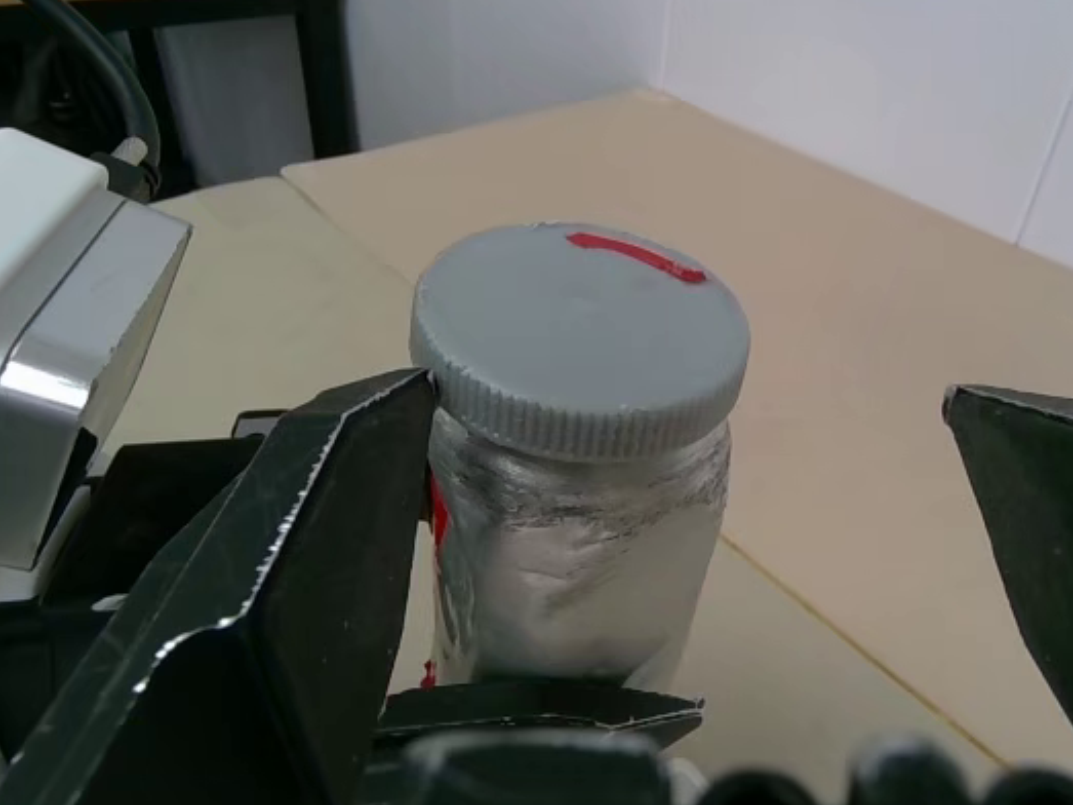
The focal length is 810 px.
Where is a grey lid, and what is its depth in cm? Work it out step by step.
Position in the image: (569, 352)
Edge pixels: (411, 341), (747, 341)
Size in the image = 747 − 411 = 336 px
True size ≈ 4.2 cm
Depth = focal length × true size / size in the image = 810 × 4.2 / 336 = 10.1 cm
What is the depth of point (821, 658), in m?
0.293
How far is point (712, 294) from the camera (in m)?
0.114
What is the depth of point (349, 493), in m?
0.071
